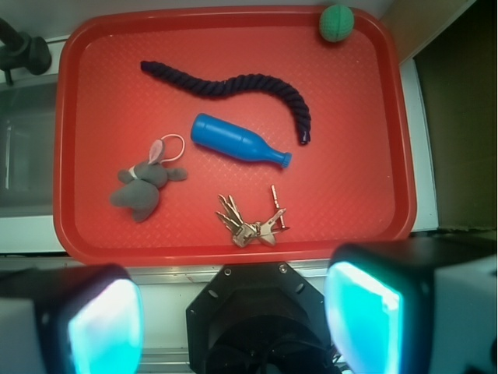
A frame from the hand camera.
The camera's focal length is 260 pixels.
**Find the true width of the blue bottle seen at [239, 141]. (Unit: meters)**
0.032 meters

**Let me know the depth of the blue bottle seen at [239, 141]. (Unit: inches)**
10.7 inches

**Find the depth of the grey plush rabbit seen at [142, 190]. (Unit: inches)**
10.7 inches

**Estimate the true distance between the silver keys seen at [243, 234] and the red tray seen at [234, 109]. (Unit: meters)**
0.146 meters

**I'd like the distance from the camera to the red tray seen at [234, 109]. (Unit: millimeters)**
303 millimeters

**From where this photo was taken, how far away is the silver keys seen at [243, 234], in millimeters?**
281 millimeters

